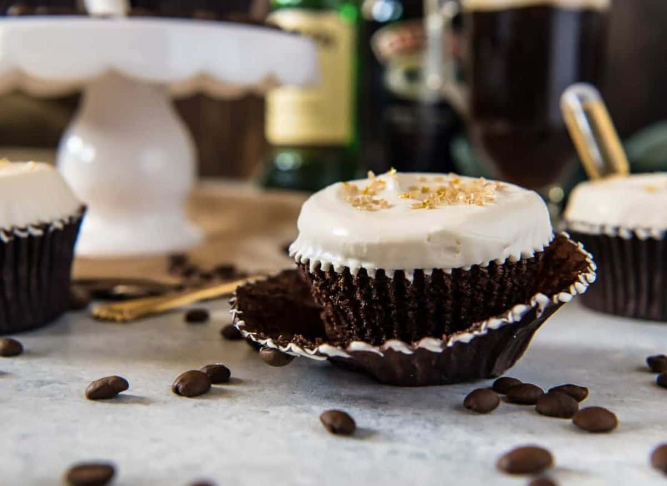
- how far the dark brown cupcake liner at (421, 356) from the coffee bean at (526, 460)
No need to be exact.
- Looks like 47 mm.
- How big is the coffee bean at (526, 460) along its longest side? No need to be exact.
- I make the coffee bean at (526, 460) about 13 mm.
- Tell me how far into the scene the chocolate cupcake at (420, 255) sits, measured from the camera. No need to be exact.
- It's about 281 mm away.
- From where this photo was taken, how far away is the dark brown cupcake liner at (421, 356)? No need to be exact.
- Approximately 287 mm.
